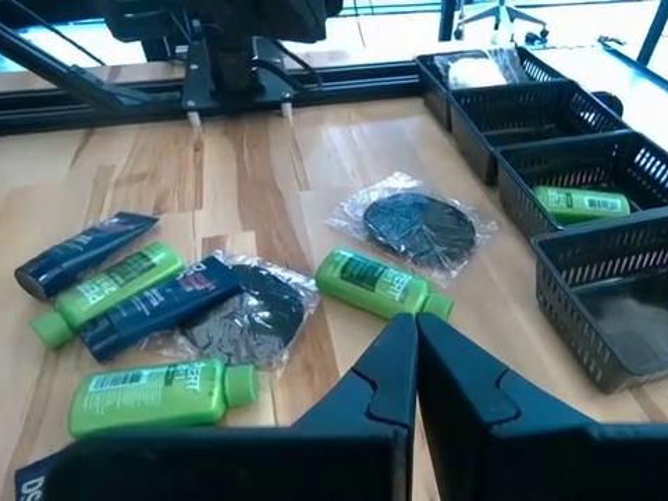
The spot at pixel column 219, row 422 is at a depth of 10.7 in.
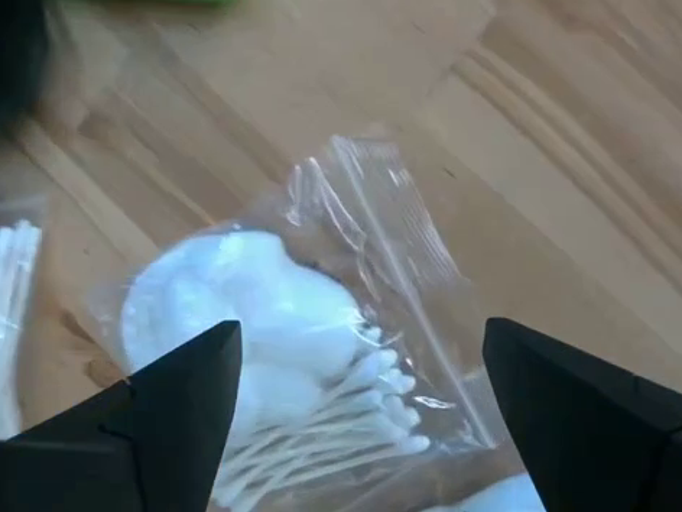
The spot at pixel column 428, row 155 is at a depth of 5.7 in.
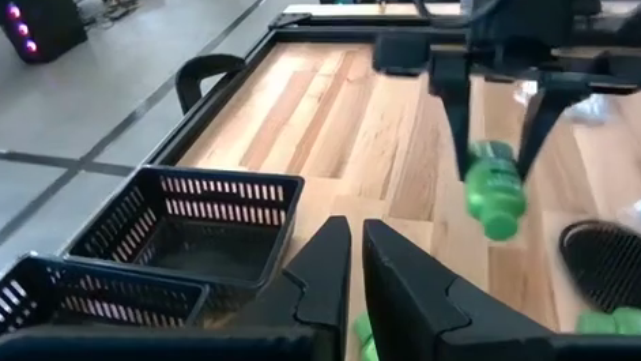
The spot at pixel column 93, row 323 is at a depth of 12.9 in.
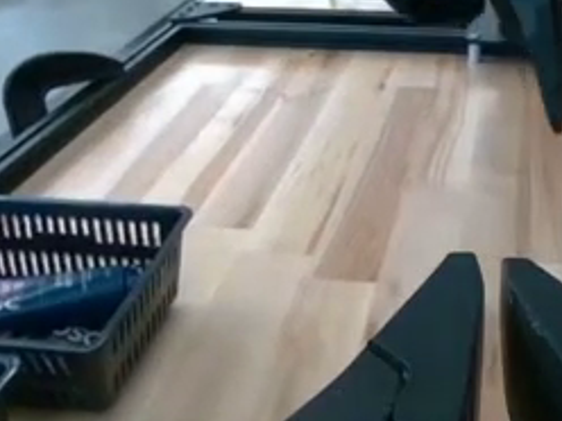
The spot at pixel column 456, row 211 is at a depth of 19.0 in.
